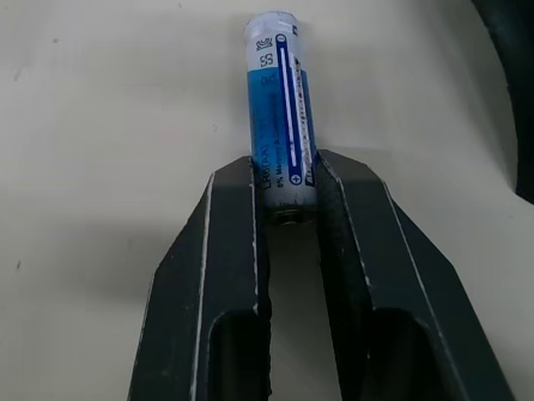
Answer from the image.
[INFO] the battery at (279, 92) depth: 0.10 m
